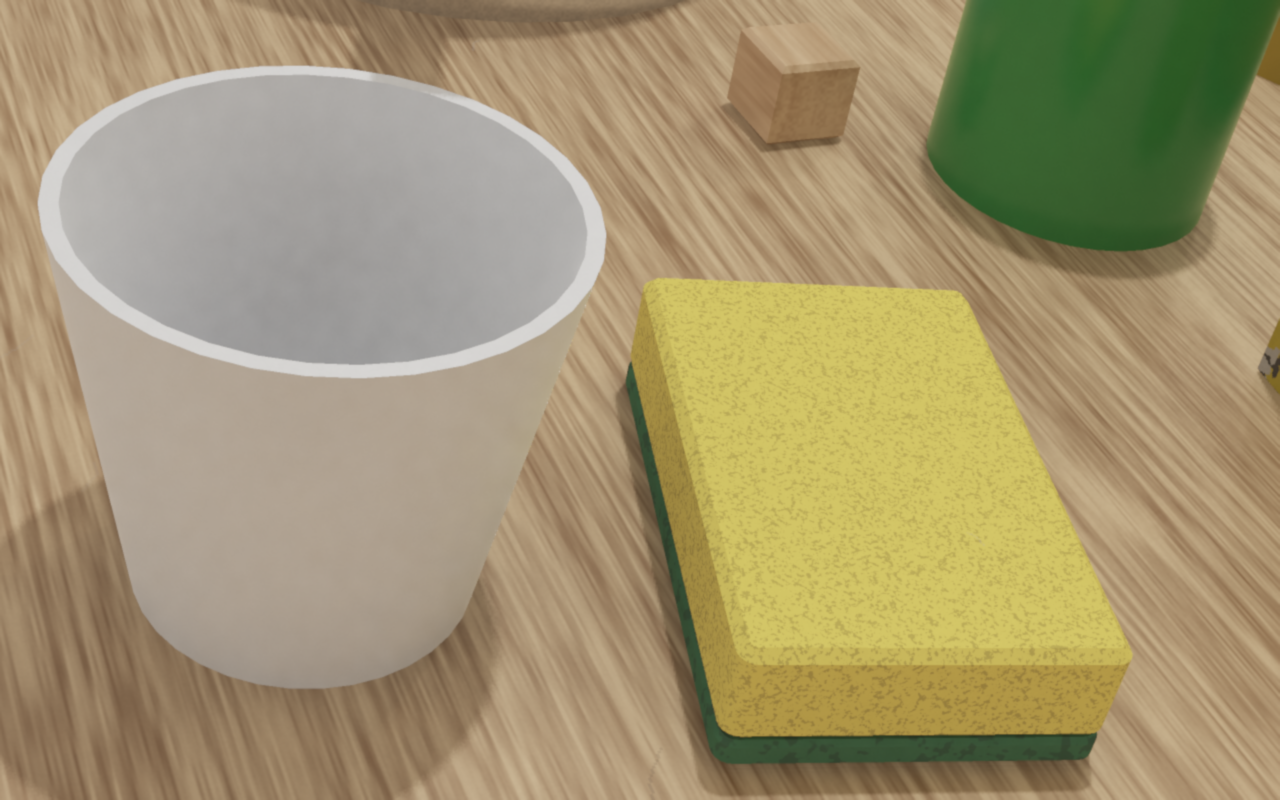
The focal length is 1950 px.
Which of these is closer to the viewer: the point at (331, 634) or the block at (792, 82)?
1) the point at (331, 634)
2) the block at (792, 82)
1)
How far is the sponge at (863, 531) from me, looking through this camera?
1) 16.3 centimetres
2) 34.6 centimetres
2)
Depth of the point at (966, 4) minus depth of the point at (82, 332)?
1) 19.9 centimetres
2) 42.7 centimetres
1)
Q: distance between the point at (187, 199) and the block at (792, 82)?
1) 35.6 centimetres
2) 19.7 centimetres
2)
Compute the depth of the cup at (319, 264) in camera coordinates.
1) 35.8 centimetres
2) 276.9 centimetres
3) 70.8 centimetres
4) 140.0 centimetres
1)
